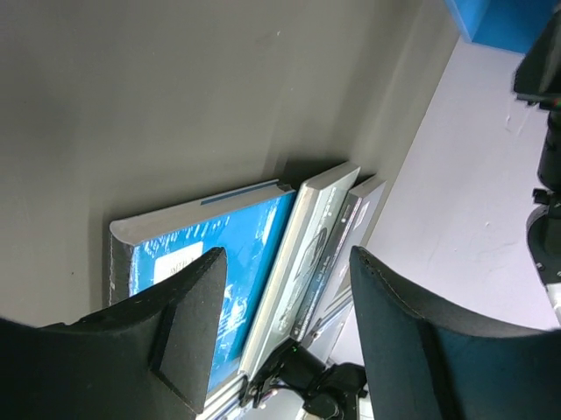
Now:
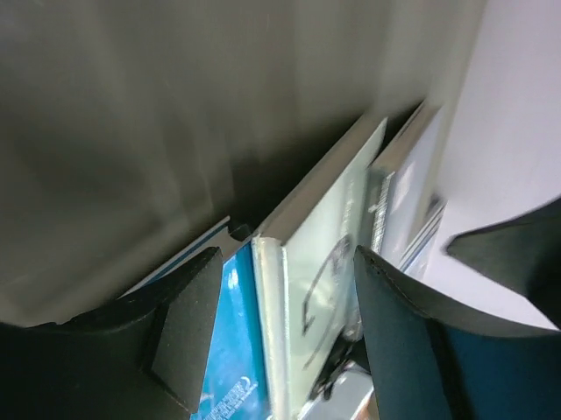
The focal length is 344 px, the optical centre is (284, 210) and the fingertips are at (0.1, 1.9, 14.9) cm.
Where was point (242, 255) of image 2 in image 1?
[285, 199]
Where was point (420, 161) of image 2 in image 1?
[371, 206]
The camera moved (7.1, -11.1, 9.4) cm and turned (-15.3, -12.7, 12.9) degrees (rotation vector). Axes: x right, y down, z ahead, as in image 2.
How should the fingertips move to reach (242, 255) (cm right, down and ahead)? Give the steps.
Same point in image 1: (285, 199)
Lens distortion: small
Corrected for the turn = (285, 199) rotated by (15.3, 12.7, -12.9) degrees = (351, 94)
Shift in y = 94 - 255 = -161 px
Pixels from centre = 94 - 210 = -116 px
Depth = (focal length * move down - pixels from centre * move ahead) / shift = (344 * (-11.1) - (-116) * 9.4) / (-161) = (-3818.4 - (-1090.4)) / (-161) = -2728 / (-161) = 16.9 cm
Right of the camera = (x - centre x) * depth / focal length = (242 - 284) * 16.9 / 344 = -2.1 cm
Down from the camera = (y - centre y) * depth / focal length = (255 - 210) * 16.9 / 344 = 2.2 cm
From the fingertips = (right, down, depth) - fingertips = (-2.1, 2.2, 16.9) - (0.1, 1.9, 14.9) = (-2.2, 0.3, 2.0) cm
Would the fingertips close on that exact spot? maybe
